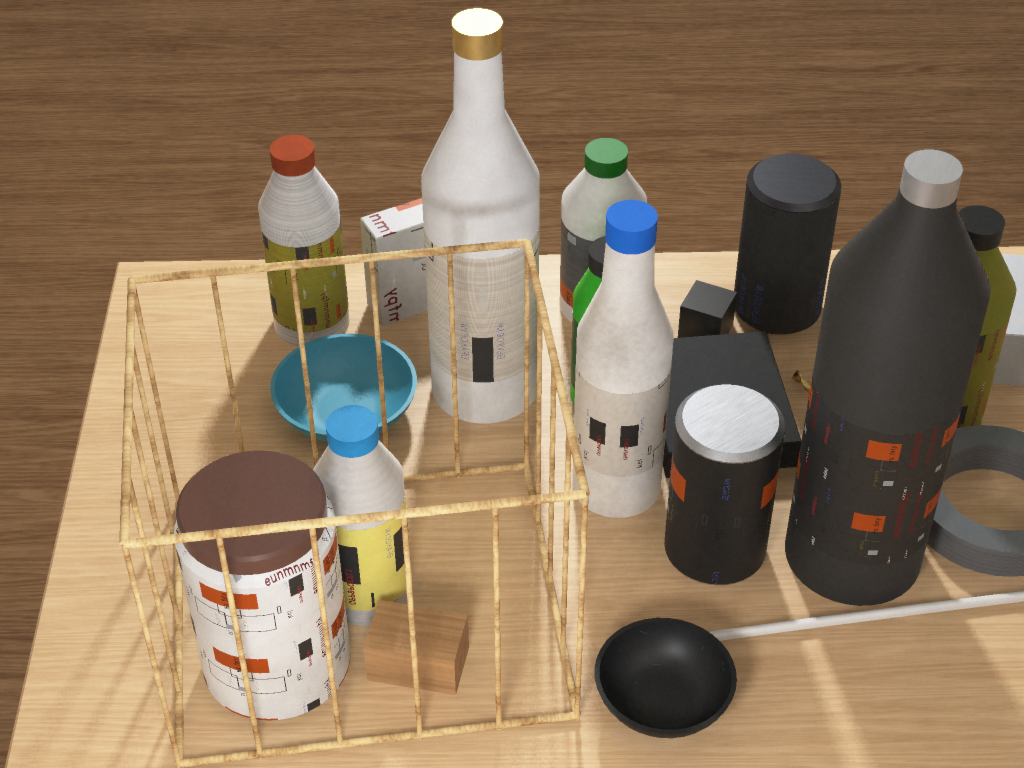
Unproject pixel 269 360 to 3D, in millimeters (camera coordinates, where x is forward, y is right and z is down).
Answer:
(1237, -177, -17)

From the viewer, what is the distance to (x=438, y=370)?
1.177 metres

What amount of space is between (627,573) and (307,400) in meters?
0.233

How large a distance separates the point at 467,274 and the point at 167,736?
34.2cm

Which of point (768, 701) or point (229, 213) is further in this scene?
point (229, 213)

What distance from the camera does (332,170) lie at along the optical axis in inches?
104.72

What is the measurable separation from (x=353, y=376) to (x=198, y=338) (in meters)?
0.127

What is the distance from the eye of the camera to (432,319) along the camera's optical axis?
114.9cm

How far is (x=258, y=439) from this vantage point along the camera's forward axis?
3.869 feet

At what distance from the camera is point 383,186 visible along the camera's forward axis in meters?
2.630

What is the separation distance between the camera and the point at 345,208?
259.1cm

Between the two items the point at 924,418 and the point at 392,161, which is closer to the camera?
the point at 924,418

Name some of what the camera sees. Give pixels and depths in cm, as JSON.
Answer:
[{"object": "bottle", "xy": [624, 370], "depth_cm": 103.2}]

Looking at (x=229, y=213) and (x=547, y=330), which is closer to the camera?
(x=547, y=330)

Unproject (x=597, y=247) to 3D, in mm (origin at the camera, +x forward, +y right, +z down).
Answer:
(1119, 56, -90)

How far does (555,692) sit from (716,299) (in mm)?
346

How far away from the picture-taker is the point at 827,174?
1.193 metres

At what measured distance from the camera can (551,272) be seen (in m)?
1.306
